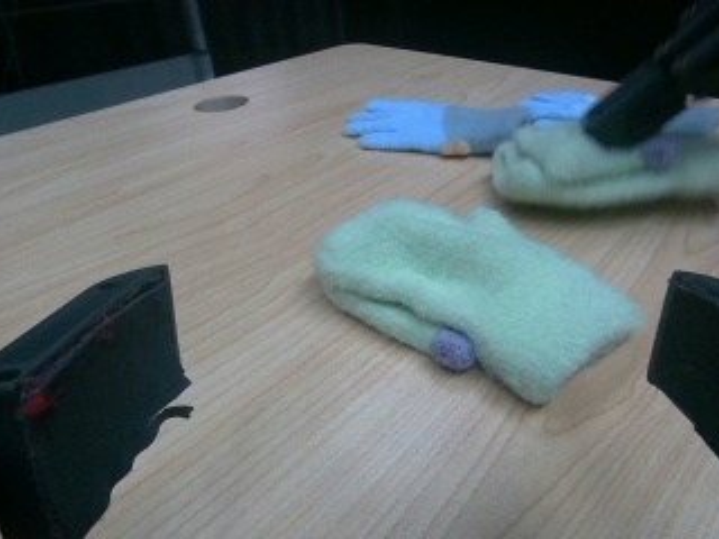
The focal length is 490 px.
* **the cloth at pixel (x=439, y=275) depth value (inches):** 7
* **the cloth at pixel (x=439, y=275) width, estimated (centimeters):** 11
